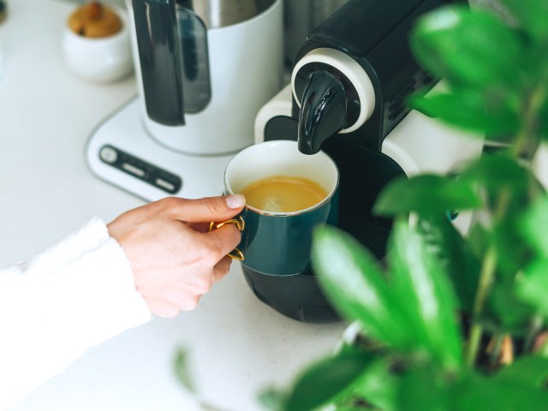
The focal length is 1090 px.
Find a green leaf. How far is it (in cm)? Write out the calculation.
Location: (425, 295)
Opposite edges: (396, 220), (453, 367)
Apparent size = √((453 - 396)² + (367 - 220)²) = 158 px
Actual size ≈ 7.5 cm
Distance from the camera = focal length × actual size / apparent size = 1090 × 7.5 / 158 = 51.7 cm
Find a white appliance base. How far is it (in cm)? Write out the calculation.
Location: (145, 157)
Opposite edges: (89, 137), (223, 188)
Apparent size = √((223 - 89)² + (188 - 137)²) = 143 px
Actual size ≈ 13.1 cm
Distance from the camera = focal length × actual size / apparent size = 1090 × 13.1 / 143 = 99.9 cm
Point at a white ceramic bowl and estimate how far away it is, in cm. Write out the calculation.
Location: (99, 54)
Opposite edges: (65, 58), (130, 49)
Apparent size = √((130 - 65)² + (58 - 49)²) = 66 px
Actual size ≈ 6.6 cm
Distance from the camera = focal length × actual size / apparent size = 1090 × 6.6 / 66 = 109.0 cm
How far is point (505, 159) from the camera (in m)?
0.507
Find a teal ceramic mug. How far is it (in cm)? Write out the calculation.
Location: (280, 228)
Opposite edges: (275, 274), (287, 140)
Apparent size = √((287 - 275)² + (274 - 140)²) = 135 px
Actual size ≈ 9.7 cm
Distance from the camera = focal length × actual size / apparent size = 1090 × 9.7 / 135 = 78.3 cm
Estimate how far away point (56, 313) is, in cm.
77.7
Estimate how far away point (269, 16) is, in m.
0.933
